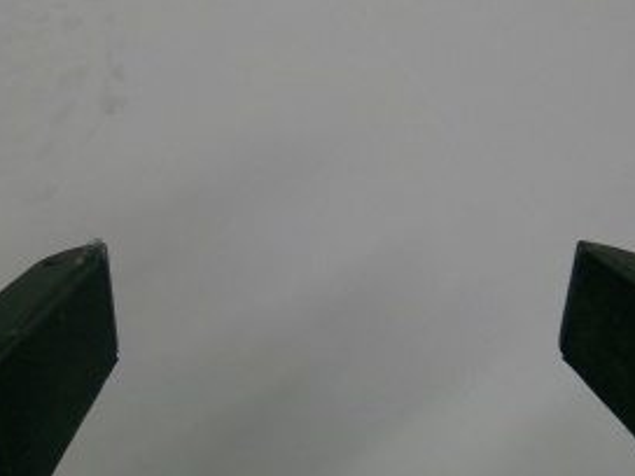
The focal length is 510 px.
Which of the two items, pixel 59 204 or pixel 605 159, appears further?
pixel 605 159

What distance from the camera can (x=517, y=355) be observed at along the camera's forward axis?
168mm

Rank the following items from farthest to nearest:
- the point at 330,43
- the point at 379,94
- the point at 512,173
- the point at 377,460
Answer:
the point at 330,43
the point at 379,94
the point at 512,173
the point at 377,460

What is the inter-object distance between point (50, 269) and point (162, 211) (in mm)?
113

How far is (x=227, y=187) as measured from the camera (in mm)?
201

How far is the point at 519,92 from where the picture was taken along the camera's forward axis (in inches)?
9.62

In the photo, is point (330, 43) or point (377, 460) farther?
point (330, 43)

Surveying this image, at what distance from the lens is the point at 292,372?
6.33 inches

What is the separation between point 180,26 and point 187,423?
202 mm

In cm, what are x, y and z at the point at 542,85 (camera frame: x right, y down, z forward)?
(10.7, -7.3, 24.8)

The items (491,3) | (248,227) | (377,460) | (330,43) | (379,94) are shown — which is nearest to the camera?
(377,460)

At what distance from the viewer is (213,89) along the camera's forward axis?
23.3 cm

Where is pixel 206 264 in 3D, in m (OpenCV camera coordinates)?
(-0.040, 0.010, 0.181)

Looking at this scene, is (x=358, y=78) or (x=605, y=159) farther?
(x=358, y=78)

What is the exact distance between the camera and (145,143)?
212mm

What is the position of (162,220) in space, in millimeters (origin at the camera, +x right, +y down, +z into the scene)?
(-60, -7, 190)

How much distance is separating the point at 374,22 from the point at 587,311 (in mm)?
219

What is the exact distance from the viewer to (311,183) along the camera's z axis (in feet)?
0.67

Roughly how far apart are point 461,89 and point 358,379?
0.15 m

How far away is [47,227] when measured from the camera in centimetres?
18.5

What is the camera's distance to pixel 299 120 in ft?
0.74

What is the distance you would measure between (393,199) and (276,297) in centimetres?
6.3
